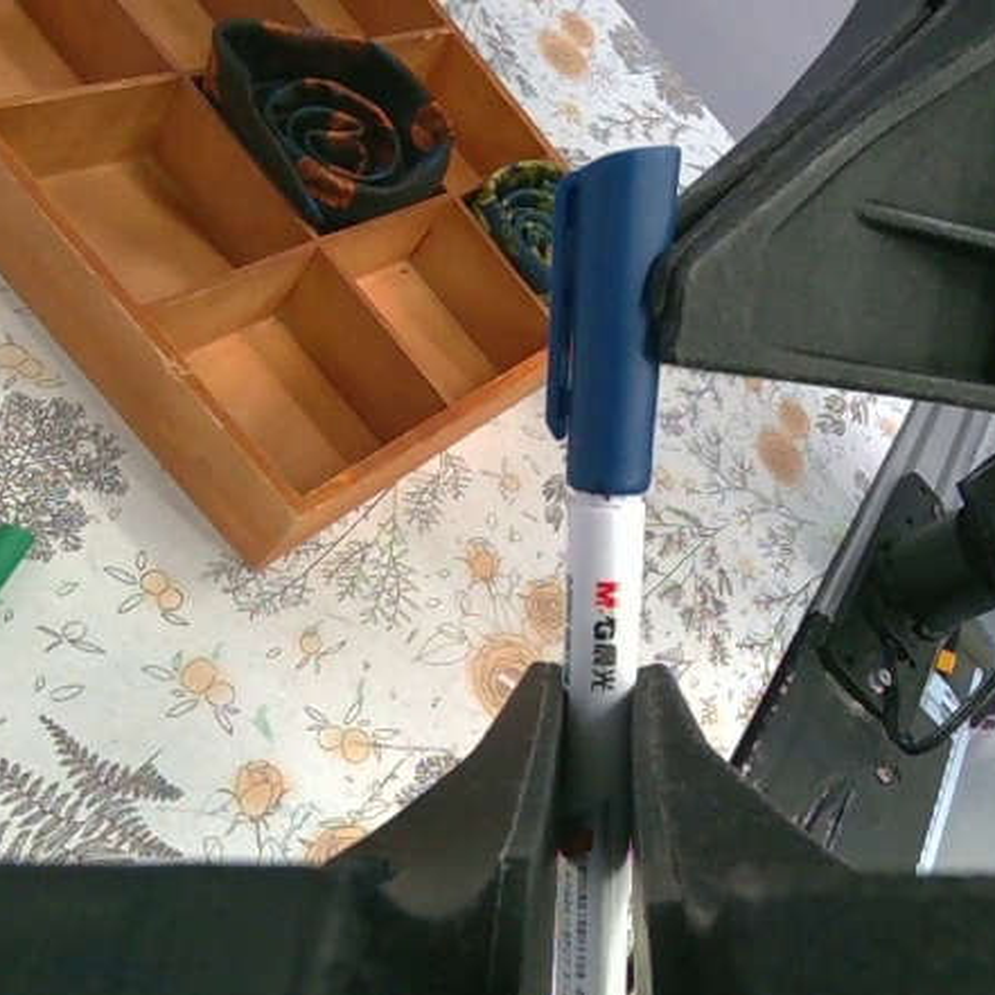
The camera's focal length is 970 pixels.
the blue cap max extent: 40 millimeters.
true width of the blue cap: 13 millimeters.
Distance (the tray at pixel <301, 355>, the blue cap at pixel <619, 192>): 331 millimeters.
